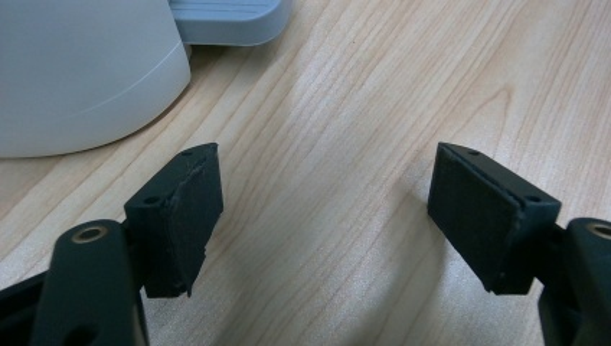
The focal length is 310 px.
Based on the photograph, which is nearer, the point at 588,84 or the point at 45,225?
the point at 45,225

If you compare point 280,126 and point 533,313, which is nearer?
point 533,313

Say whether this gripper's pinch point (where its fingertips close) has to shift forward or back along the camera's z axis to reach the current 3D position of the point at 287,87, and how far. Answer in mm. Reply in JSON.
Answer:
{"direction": "forward", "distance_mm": 20}

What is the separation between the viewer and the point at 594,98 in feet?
0.41

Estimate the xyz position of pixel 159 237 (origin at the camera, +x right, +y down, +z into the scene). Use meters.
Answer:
(-0.031, 0.013, 0.065)

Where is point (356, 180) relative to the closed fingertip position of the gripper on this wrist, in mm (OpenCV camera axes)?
(13, 7, 3)

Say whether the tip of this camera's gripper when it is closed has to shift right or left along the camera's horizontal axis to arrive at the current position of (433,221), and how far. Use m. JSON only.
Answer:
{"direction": "right", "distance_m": 0.038}

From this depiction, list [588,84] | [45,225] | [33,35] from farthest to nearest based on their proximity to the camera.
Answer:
[588,84], [45,225], [33,35]

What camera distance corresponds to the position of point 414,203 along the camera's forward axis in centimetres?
10.7

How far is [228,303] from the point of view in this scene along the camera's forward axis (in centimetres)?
9.3

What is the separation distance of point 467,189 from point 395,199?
3.1 centimetres

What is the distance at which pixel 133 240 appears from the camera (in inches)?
2.60

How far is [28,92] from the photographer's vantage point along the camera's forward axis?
0.09 metres

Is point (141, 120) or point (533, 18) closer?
point (141, 120)

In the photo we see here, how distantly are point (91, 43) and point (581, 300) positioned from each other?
0.12m

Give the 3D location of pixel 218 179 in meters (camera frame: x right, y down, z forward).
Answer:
(-0.026, 0.002, 0.092)

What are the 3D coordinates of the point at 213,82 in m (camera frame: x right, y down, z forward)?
(-0.038, -0.037, 0.129)

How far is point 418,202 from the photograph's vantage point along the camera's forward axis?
0.11m

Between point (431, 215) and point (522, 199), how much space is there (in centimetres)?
4.2

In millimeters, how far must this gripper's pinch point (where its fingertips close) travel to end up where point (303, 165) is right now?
8

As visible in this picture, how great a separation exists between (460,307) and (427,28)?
0.12 meters

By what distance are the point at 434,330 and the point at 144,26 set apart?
0.12 m

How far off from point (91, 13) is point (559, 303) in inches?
4.95

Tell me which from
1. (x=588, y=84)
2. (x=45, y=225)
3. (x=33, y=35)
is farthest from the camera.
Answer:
(x=588, y=84)

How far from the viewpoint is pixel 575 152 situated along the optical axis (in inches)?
4.55

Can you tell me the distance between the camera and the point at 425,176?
0.11m

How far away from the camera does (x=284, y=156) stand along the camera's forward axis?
0.375 ft
